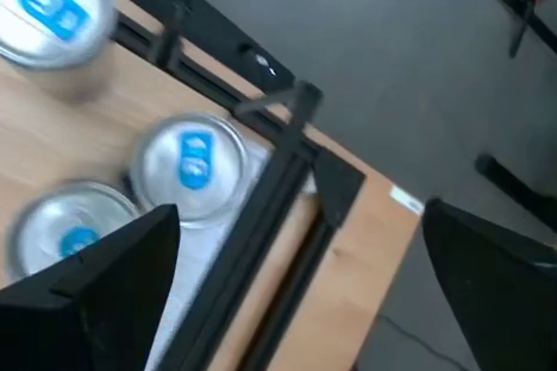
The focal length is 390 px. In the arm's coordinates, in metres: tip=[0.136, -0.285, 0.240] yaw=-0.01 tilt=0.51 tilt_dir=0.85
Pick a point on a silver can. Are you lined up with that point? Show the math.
Silver can: at (83, 209)
Where the gripper would land: (233, 205)
Error right in the picture: about -0.063 m
Error up in the picture: about 0.000 m
Picture right, in the arm's axes = (cos(yaw), sin(yaw)) = (cos(-0.01), sin(-0.01)) = (1.000, -0.010)
Picture up, in the arm's axes = (-sin(yaw), cos(yaw)) = (0.010, 1.000)
Move = error right * picture right + error up * picture up = -0.063 * (1.000, -0.010) + 0.000 * (0.010, 1.000) = (-0.063, 0.001) m
New position = tip + move = (0.136, -0.285) + (-0.063, 0.001) = (0.073, -0.284) m
Distance to move = sqrt((-0.063)^2 + 0.001^2) = 0.063 m
Lined up (within 0.02 m)? 0.063 >= 0.02, so no
